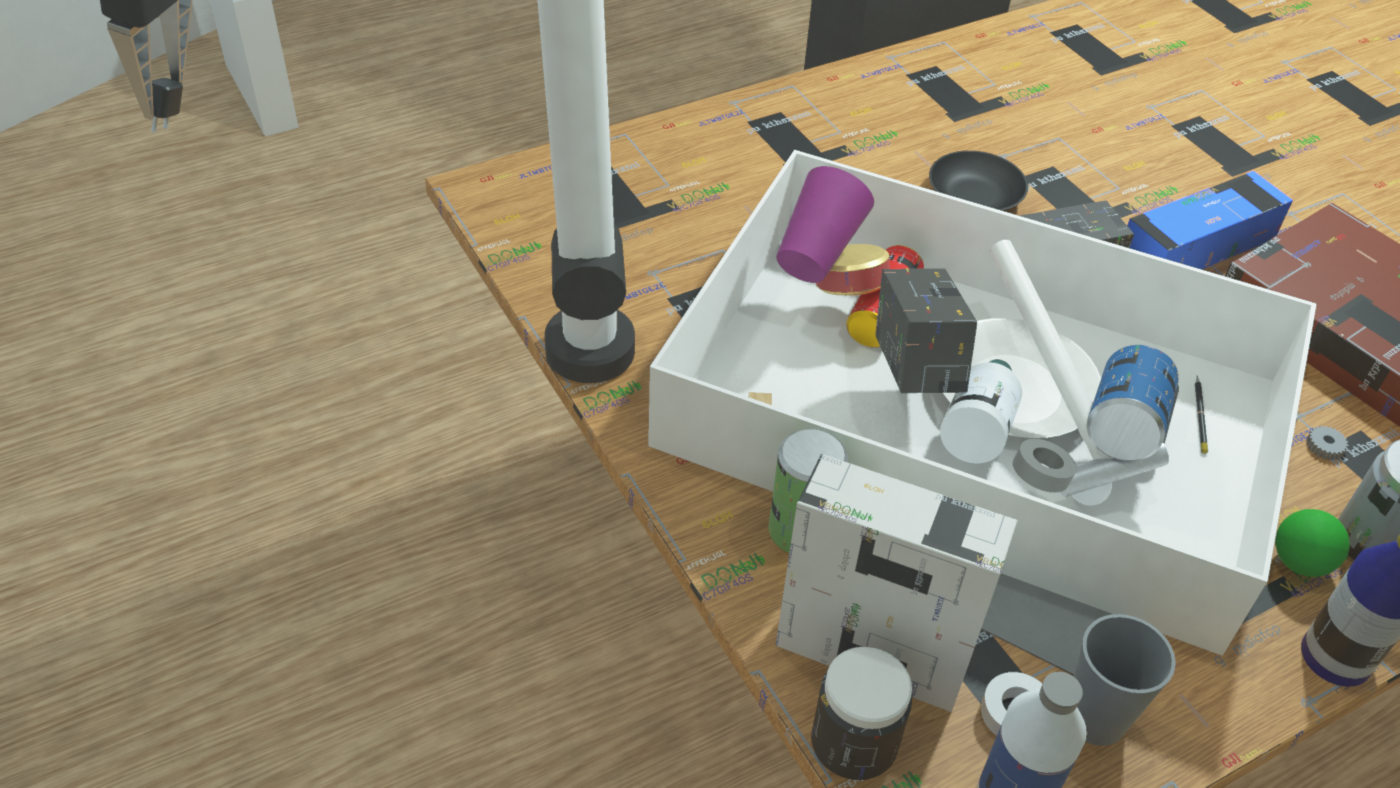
> How much farther away does the pen at pixel column 1201, row 416 sit than the plug at pixel column 165, row 100 in m?
0.26
> What's the z-distance of point column 129, row 480 from the camera in m?
2.35
> what is distance of the can at pixel column 1133, row 403 to the camera
(Unit: m)
1.28
> I need the actual distance from point column 300, row 85 to point column 614, row 607, not the on-screen one. (Unit: m)
1.68
> Is the box at pixel column 1212, row 222 less than 0.71 m from the camera? Return a boolean.
false
> Tell me if point column 953, row 461 is farther away than point column 300, row 85. Return a boolean.
false
